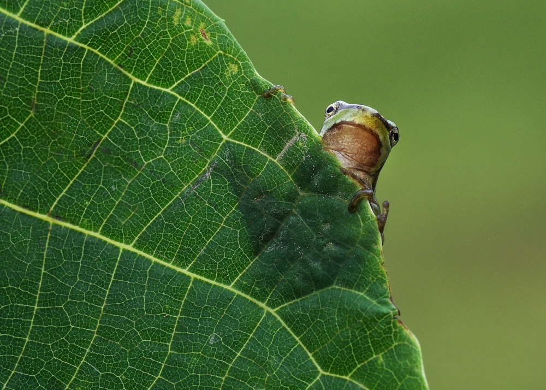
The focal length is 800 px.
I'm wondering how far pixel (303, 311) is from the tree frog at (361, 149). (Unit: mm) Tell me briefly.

Roughly 49 mm in a straight line.

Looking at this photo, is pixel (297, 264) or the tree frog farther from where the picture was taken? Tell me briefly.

I think the tree frog.

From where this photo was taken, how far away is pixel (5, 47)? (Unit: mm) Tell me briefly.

Roughly 84 mm.

